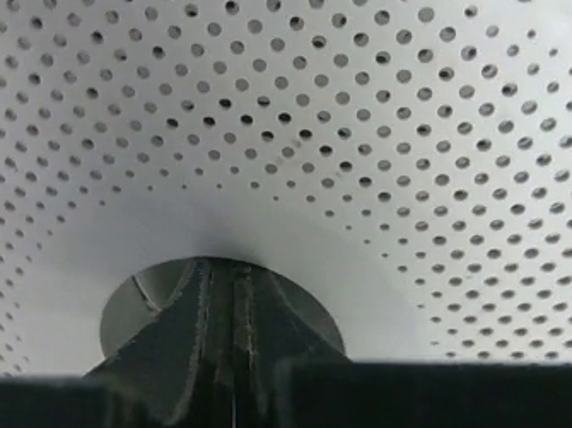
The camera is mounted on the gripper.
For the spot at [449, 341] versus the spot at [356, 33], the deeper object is the spot at [449, 341].
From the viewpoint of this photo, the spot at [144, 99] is 112 millimeters away.
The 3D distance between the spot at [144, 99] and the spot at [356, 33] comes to 37 millimeters.
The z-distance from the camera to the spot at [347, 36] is 102 millimeters.
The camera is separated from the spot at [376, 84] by 106 millimeters.
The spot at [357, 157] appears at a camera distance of 114 millimeters.
